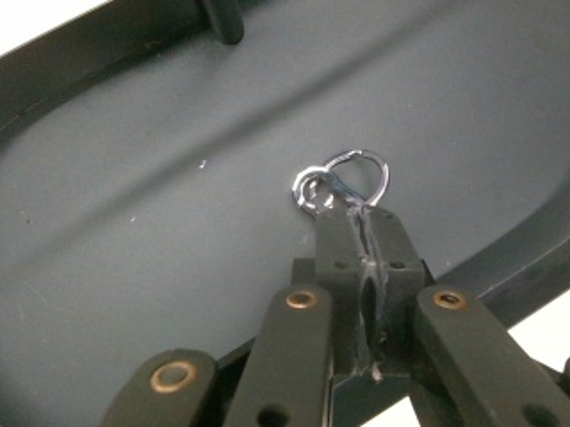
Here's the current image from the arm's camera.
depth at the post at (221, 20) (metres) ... 0.139
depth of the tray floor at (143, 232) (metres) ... 0.149
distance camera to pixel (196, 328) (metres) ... 0.149
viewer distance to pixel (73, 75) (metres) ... 0.146
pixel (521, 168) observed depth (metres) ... 0.152
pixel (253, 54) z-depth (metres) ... 0.152
